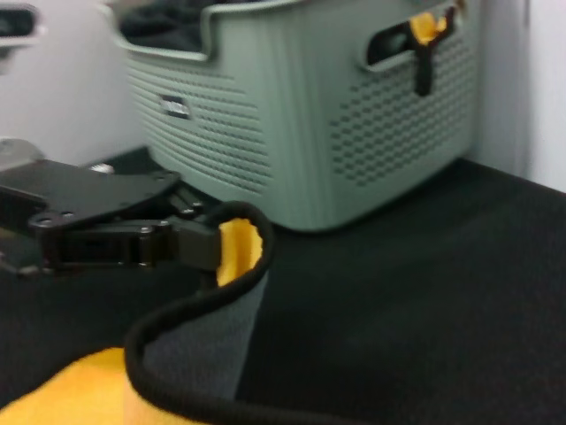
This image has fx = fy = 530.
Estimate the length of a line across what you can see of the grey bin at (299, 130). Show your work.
True size ≈ 35.2 cm
Edges: (141, 115), (475, 115)
Size in the image = 475 - 141 = 334 px
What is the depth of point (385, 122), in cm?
43.1
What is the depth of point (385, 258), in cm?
40.1
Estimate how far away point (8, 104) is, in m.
0.64
